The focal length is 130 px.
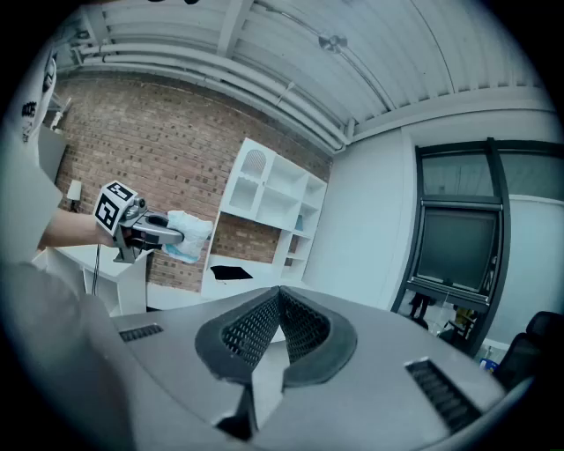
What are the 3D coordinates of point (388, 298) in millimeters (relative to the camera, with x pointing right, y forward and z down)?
(915, 877, 647)

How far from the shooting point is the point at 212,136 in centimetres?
113.3

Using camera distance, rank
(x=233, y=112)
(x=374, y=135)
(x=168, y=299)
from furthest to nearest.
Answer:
(x=374, y=135) → (x=233, y=112) → (x=168, y=299)

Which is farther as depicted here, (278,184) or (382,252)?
(278,184)

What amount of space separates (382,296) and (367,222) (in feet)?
2.423

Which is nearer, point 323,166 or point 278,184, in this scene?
point 278,184

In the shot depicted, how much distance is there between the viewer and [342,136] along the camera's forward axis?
4.441 feet

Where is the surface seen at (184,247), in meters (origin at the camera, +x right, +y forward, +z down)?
(-0.221, 0.261, 0.054)

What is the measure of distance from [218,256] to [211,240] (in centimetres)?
32.4

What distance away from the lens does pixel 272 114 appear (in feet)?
4.528

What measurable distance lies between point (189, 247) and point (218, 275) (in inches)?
32.74

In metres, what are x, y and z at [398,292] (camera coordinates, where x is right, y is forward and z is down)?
(1.171, 0.988, 0.699)

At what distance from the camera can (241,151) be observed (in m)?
1.000

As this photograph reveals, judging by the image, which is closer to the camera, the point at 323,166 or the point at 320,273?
the point at 320,273

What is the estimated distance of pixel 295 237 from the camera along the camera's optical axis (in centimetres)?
171.1

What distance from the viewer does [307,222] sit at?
1566 millimetres

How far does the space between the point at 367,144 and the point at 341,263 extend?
1.553 metres

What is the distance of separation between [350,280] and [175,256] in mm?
1474

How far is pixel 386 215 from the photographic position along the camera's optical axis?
1.099m

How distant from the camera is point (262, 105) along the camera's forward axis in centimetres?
119.8

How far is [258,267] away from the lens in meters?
1.431

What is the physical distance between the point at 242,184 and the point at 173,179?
0.710m

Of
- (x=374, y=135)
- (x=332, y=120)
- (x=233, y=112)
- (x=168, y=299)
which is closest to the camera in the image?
(x=168, y=299)
